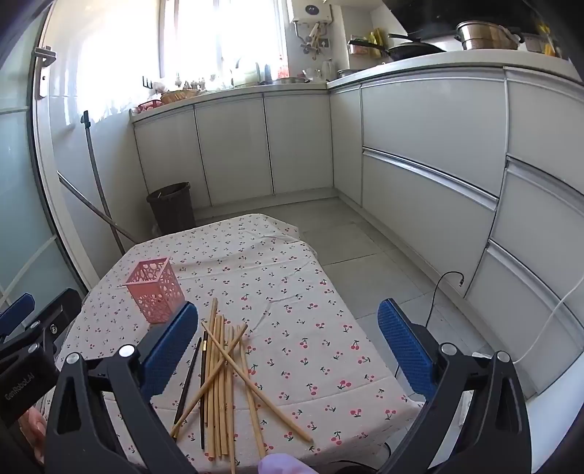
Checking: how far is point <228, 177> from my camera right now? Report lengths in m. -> 1.290 meters.
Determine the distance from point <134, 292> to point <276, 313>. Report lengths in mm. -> I'd say 251 millimeters.
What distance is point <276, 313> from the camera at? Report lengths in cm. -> Around 36.8 centimeters.
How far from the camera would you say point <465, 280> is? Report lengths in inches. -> 20.1 inches or so.
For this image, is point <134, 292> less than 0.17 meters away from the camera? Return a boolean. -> False
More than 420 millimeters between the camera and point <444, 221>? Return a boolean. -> True
